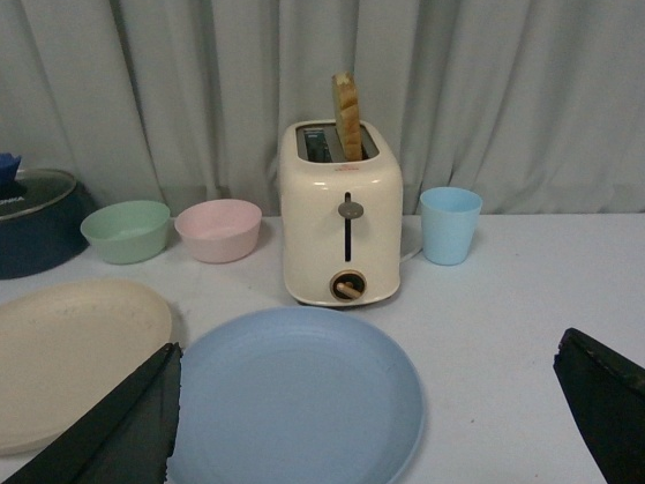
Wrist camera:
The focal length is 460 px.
Depth ordering question: the blue plate at [295, 411] in front of the surface at [382, 58] relative to the camera?
Answer:
yep
For the surface at [152, 479] and the beige plate at [42, 358], which is farther from the camera? Reply in plain English.
Answer:
It's the beige plate at [42, 358].
Range to the surface at [148, 261]? Roughly is fine. Reply in plain English.
Answer:
Somewhere near 617 mm.
For the surface at [637, 217] and the surface at [400, 214], how much farther from the camera is the first? Roughly is fine. Reply in plain English.
Answer:
213 mm behind.
